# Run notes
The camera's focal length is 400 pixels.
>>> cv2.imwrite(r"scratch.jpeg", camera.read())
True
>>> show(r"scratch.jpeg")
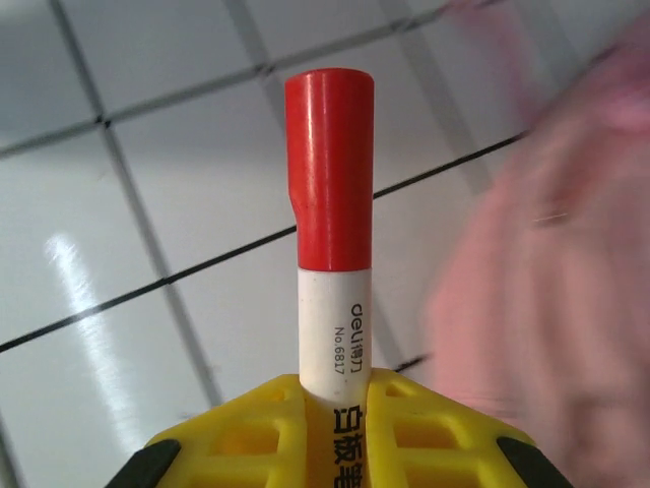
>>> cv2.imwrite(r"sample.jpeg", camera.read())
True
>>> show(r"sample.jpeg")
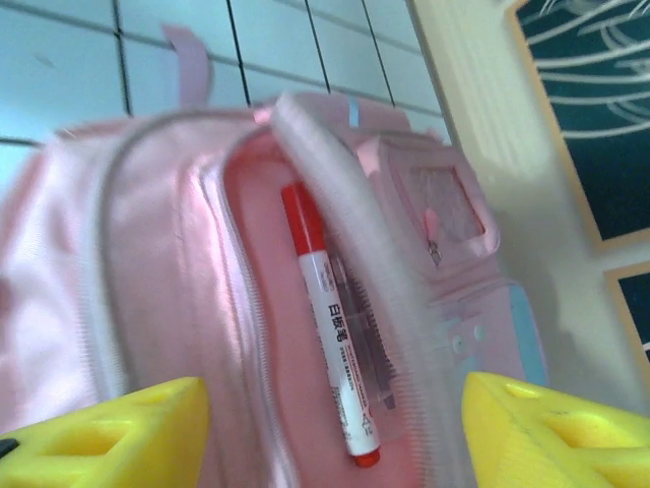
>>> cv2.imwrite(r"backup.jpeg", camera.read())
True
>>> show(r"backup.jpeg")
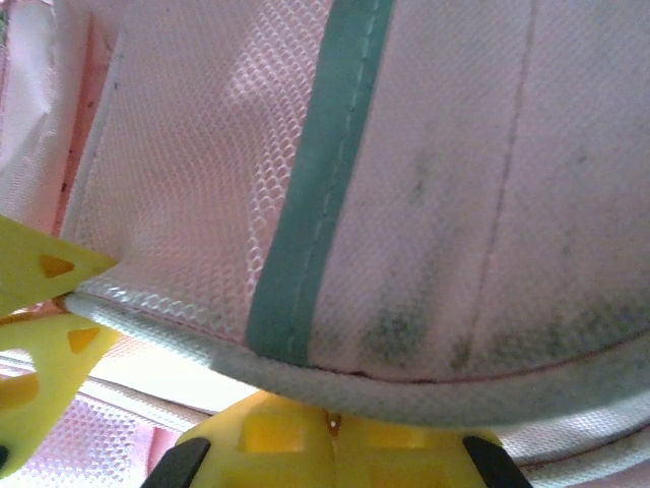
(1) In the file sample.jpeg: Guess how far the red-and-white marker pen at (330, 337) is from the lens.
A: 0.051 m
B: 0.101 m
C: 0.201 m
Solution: C
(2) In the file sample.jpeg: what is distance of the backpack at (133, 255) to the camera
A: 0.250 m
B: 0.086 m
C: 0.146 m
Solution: C
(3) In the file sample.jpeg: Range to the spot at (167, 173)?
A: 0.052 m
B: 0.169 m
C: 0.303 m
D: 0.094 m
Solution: B
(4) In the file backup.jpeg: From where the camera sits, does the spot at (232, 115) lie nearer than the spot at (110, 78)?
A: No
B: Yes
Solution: B
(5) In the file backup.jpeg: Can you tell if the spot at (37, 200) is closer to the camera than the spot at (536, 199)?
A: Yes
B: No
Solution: B
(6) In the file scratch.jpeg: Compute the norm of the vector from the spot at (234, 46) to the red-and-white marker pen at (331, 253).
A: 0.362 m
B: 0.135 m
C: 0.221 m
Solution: C
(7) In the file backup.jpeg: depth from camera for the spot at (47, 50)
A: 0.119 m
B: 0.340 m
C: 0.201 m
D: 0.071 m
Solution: A
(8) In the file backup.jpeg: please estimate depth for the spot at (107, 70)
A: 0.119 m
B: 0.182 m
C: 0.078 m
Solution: A
